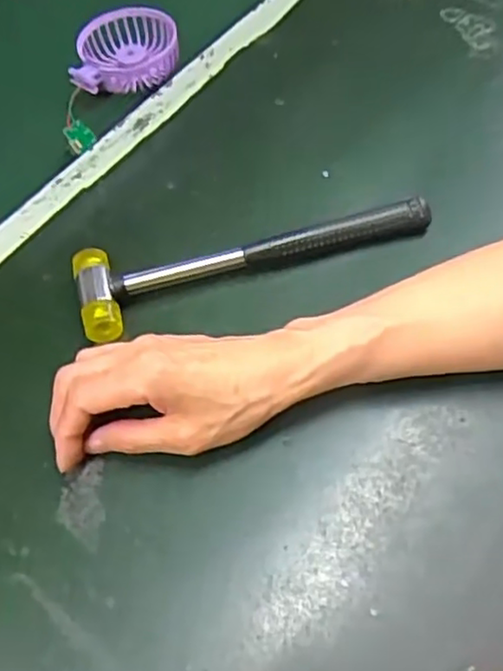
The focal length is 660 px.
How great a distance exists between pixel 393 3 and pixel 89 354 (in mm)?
434

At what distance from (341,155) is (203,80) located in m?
0.149

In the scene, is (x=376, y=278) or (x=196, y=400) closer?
(x=196, y=400)

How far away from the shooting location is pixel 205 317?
0.457m

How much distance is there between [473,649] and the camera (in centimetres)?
32.5

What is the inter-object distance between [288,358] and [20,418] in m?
0.170

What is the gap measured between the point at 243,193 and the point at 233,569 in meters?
0.268

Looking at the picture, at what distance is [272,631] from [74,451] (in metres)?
0.140

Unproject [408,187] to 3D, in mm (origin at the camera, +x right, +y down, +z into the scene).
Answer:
(115, -109, 486)

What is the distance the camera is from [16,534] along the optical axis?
36.6 cm

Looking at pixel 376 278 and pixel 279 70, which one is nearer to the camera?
pixel 376 278

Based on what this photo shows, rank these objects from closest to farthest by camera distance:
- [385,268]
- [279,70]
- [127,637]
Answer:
[127,637] → [385,268] → [279,70]

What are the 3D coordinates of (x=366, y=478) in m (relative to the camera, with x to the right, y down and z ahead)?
(0.065, 0.080, 0.372)

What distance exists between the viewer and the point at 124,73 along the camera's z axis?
0.579 metres

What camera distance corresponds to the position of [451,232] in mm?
475

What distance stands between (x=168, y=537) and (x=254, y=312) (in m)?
0.169

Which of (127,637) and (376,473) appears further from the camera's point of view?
(376,473)

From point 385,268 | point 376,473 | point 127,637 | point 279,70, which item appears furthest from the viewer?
point 279,70

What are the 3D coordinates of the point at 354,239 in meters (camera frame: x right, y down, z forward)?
(0.069, -0.065, 0.446)

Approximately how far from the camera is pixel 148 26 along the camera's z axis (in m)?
0.622

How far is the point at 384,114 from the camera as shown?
0.525 metres

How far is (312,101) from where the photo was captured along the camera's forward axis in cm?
53.3

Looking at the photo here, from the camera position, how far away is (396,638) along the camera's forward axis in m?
0.329
